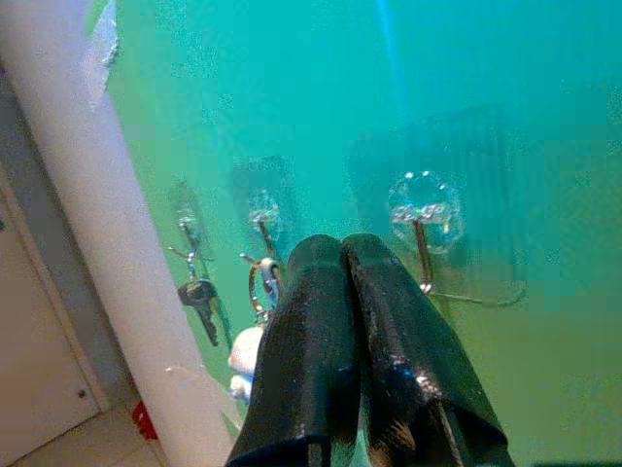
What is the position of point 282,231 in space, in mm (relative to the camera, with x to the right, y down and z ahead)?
(-12, 1, 169)

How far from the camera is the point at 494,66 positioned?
85 mm

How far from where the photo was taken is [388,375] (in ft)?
0.20

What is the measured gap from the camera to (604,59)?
0.07 m

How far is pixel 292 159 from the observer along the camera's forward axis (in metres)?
0.15

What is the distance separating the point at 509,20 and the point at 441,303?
7.4 centimetres

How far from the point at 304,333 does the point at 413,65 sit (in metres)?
0.07

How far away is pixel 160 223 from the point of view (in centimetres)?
31.3

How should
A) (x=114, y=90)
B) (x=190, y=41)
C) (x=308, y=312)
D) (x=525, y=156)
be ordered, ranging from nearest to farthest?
(x=308, y=312)
(x=525, y=156)
(x=190, y=41)
(x=114, y=90)

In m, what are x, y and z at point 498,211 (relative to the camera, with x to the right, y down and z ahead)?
(0.045, -0.004, 0.095)

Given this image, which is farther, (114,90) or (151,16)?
(114,90)

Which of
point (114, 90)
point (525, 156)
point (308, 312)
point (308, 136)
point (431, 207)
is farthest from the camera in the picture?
point (114, 90)

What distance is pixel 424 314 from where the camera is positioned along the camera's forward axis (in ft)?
0.22

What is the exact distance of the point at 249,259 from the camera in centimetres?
20.2

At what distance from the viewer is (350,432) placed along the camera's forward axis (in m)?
0.06

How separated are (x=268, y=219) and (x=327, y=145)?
0.185ft

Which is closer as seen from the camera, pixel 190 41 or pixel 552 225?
pixel 552 225

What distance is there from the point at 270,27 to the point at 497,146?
0.09m

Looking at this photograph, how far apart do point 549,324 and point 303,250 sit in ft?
0.21

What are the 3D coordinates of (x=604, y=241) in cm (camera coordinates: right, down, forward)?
(6.1, 0.3, 8.2)

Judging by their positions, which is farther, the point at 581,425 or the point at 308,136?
the point at 308,136

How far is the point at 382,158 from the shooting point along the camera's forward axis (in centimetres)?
11.4

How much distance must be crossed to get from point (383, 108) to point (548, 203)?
0.158 ft
